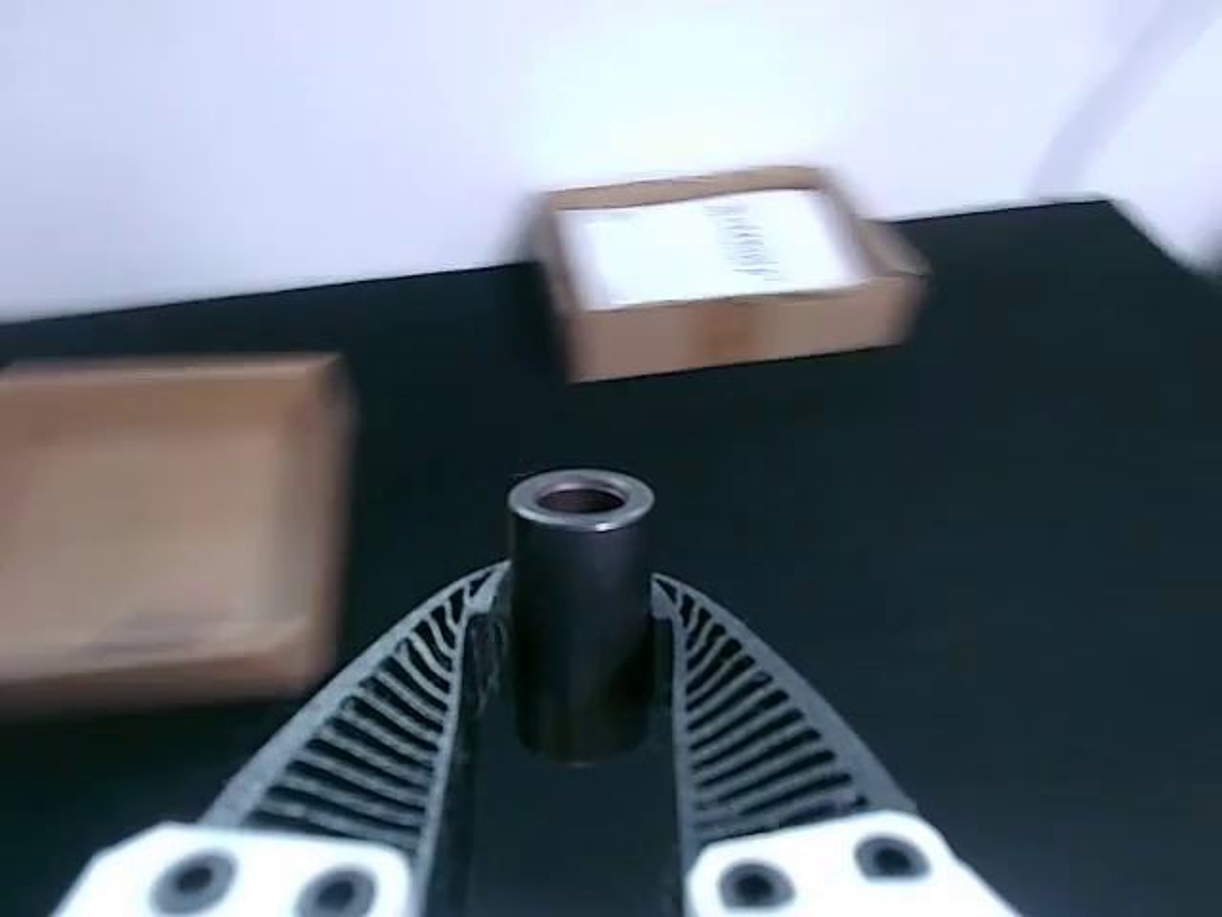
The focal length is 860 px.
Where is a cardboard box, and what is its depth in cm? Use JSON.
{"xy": [172, 491], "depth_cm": 42.0}
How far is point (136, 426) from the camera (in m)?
0.436
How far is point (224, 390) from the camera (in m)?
0.429
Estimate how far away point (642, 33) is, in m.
0.457
